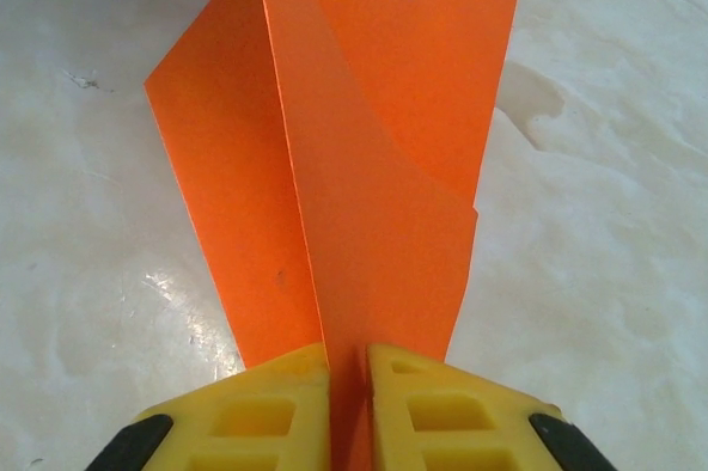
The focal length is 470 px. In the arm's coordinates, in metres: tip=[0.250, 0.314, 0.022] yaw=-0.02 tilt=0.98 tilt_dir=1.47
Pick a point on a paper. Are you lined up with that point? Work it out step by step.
Paper: pixel (374, 112)
Where the gripper would land, going straight down: (353, 366)
Error right in the picture ≈ 0.007 m
Error up in the picture ≈ 0.067 m
Picture right, in the arm's axes = (cos(yaw), sin(yaw)) = (cos(-0.02), sin(-0.02)) = (1.000, -0.020)
Picture up, in the arm's axes = (-sin(yaw), cos(yaw)) = (0.020, 1.000)
Move = error right · picture right + error up · picture up = 0.007 · (1.000, -0.020) + 0.067 · (0.020, 1.000) = (0.008, 0.067) m
New position = tip + move = (0.250, 0.314) + (0.008, 0.067) = (0.258, 0.381) m
Length of the move = √(0.008² + 0.067²) = 0.067 m
Lined up (within 0.02 m)? 0.067 ≥ 0.02, so no
